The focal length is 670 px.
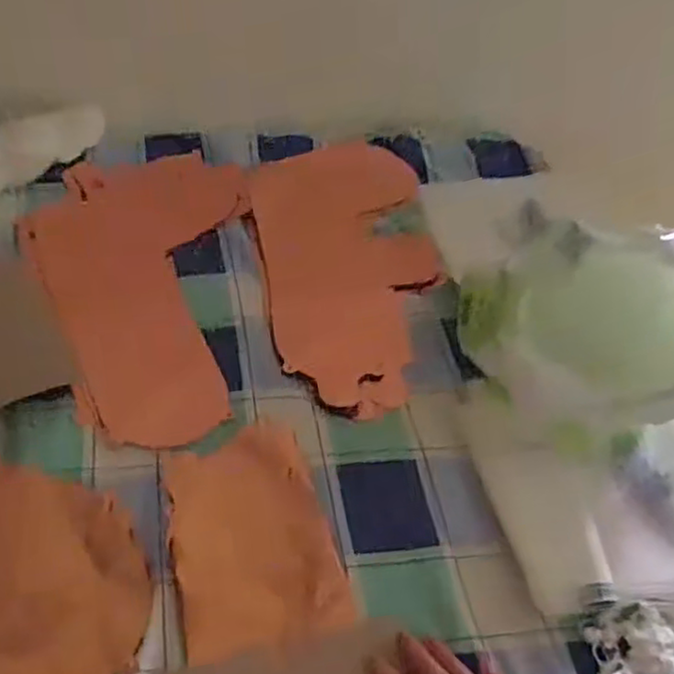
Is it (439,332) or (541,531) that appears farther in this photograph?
(439,332)

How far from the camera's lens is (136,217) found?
2.587ft

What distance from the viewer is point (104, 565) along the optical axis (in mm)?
481

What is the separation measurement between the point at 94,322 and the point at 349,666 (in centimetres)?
41.5

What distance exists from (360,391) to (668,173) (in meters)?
1.15

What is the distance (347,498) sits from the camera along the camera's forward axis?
574 mm

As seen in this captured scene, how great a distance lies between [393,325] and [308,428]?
0.575ft

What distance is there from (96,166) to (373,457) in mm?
529

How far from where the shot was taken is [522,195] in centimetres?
88.0

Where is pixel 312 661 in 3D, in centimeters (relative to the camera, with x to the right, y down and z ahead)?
(-1.8, 23.8, 45.9)

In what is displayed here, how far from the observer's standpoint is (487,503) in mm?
576

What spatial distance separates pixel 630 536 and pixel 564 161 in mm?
1208

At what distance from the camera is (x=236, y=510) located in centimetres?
53.3

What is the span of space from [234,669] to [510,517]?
26.5cm

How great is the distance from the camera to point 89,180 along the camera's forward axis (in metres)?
0.83

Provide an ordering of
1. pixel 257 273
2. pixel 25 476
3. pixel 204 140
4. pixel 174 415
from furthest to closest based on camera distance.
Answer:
pixel 204 140 > pixel 257 273 > pixel 174 415 > pixel 25 476

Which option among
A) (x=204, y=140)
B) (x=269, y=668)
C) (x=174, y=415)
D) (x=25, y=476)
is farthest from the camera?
(x=204, y=140)

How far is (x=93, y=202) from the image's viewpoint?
0.80m

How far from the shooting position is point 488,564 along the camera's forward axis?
54.1cm

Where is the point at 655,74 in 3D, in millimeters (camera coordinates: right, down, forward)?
(608, -492, 1464)

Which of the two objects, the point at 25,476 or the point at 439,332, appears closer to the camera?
the point at 25,476

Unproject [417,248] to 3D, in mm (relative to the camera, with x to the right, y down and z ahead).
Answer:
(91, -99, 827)

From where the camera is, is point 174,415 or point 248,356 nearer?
point 174,415
